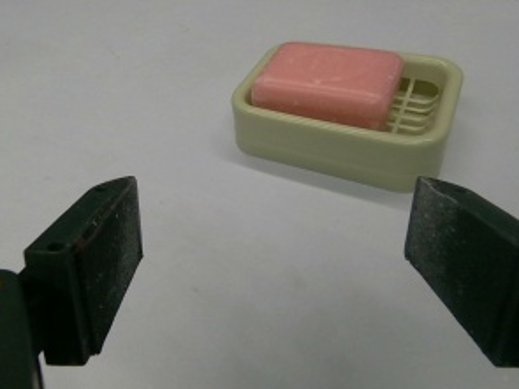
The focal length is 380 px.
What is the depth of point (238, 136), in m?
0.238
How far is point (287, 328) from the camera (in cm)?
16.5
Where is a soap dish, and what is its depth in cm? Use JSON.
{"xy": [380, 159], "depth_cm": 19.6}
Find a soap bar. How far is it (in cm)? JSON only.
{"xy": [326, 83], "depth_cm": 20.6}
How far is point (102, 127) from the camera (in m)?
0.286
